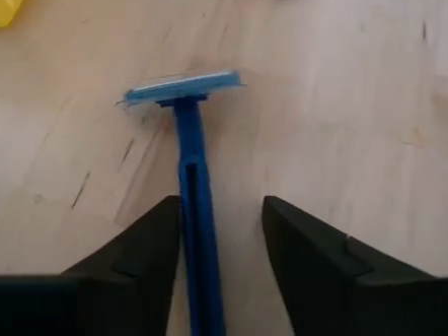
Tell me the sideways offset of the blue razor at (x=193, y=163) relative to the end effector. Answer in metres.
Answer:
0.010 metres to the left.
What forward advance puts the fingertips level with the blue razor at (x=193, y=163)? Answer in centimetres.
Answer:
0.6 centimetres.
